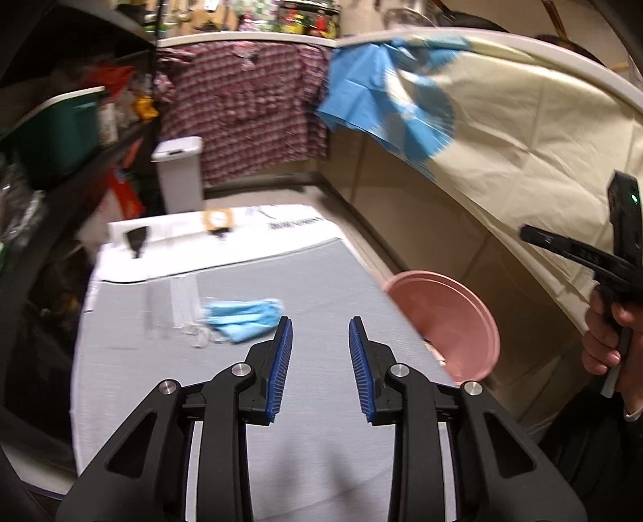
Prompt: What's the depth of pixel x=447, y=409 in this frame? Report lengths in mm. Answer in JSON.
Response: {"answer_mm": 61}

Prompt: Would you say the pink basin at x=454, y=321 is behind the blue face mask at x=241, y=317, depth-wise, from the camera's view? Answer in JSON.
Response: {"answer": true}

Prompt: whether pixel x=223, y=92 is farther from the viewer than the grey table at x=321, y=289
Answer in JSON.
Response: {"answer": true}

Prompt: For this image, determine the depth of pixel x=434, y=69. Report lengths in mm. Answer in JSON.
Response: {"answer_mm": 432}

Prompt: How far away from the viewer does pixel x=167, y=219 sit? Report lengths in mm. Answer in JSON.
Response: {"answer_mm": 380}

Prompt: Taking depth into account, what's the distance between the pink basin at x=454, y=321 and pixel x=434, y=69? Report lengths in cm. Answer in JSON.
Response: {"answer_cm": 62.0}

